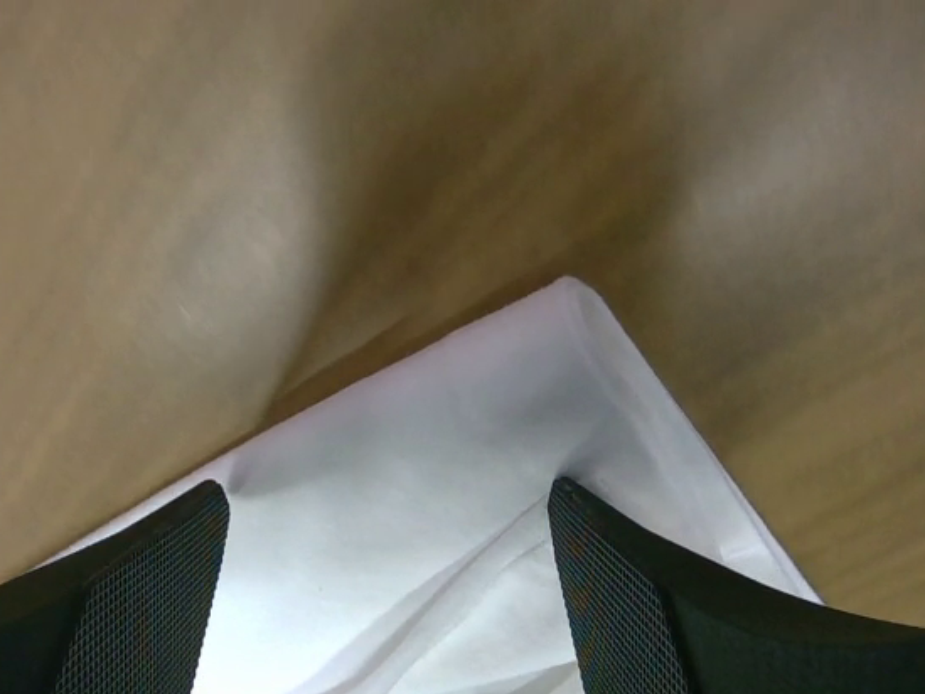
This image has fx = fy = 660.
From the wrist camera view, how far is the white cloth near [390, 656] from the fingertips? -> 47 millimeters.
